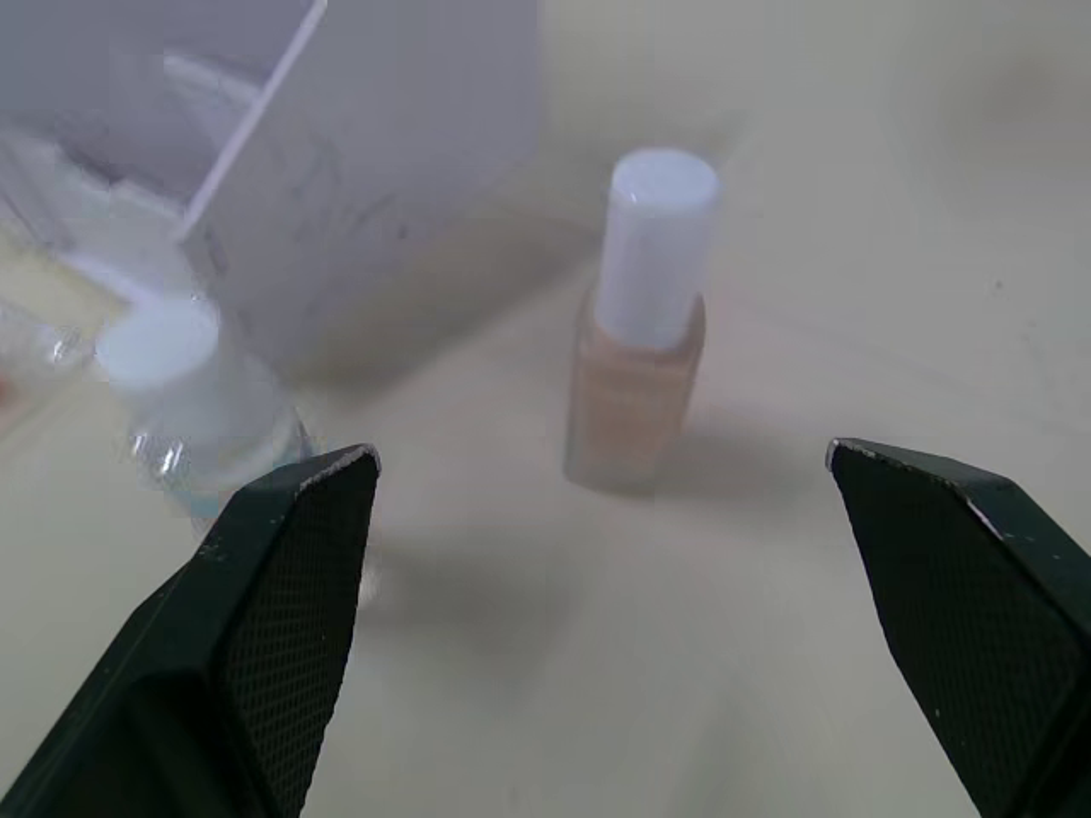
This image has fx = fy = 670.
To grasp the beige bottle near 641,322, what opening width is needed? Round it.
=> ~3 cm
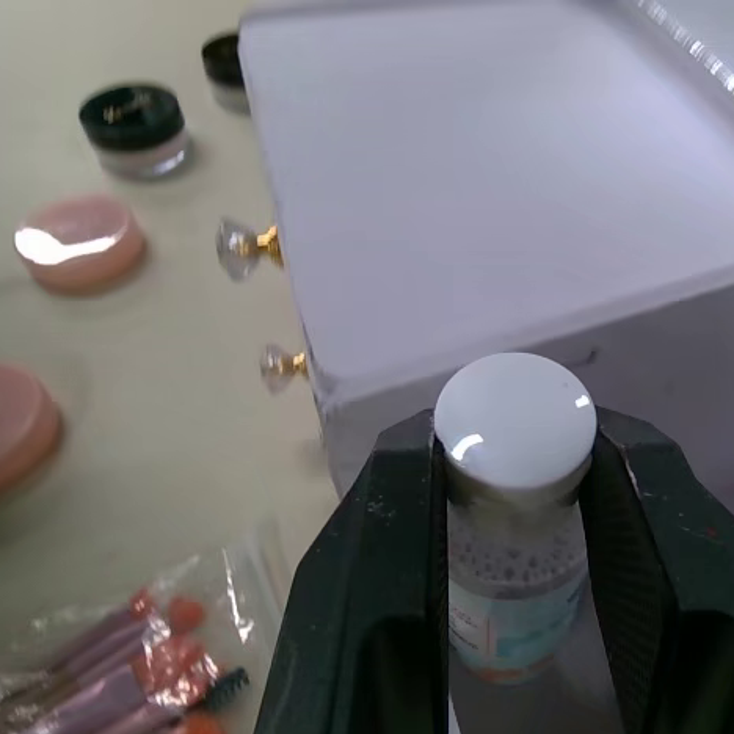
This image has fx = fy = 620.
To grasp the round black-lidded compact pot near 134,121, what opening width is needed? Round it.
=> ~5 cm
